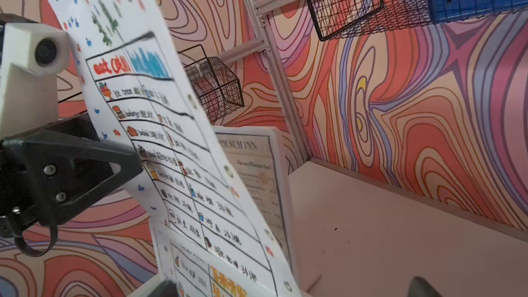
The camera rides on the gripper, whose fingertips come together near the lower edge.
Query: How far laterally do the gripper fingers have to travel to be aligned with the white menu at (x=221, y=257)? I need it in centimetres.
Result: Left 5.1 centimetres.
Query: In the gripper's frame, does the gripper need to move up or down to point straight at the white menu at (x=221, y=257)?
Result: Down.
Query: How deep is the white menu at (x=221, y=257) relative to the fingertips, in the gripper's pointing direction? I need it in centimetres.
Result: 7.5 centimetres.
